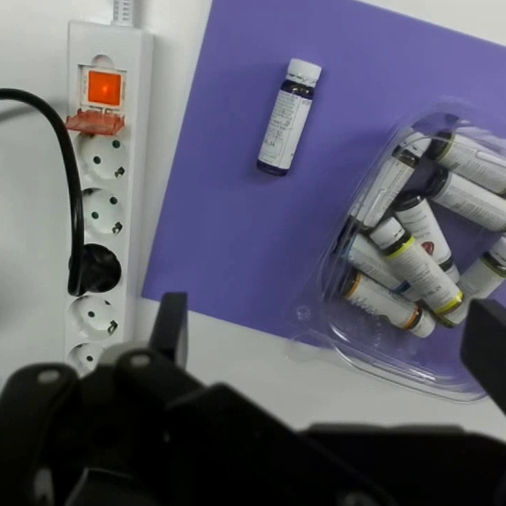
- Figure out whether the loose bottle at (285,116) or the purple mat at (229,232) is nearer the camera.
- The loose bottle, by the look of it.
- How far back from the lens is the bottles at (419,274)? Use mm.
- 373 mm, roughly.
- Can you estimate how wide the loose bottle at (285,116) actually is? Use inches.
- It's about 1 in across.
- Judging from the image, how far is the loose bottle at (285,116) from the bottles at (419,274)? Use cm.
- My estimate is 15 cm.
